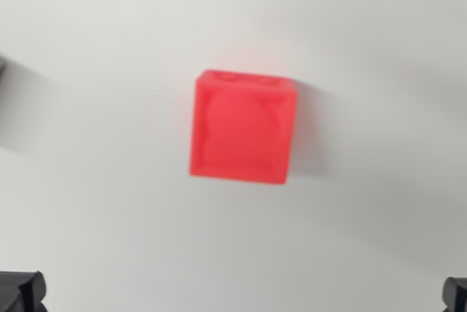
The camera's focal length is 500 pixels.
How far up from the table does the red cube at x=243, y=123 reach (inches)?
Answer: 2 in.
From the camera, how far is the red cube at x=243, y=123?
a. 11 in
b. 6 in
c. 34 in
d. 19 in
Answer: a
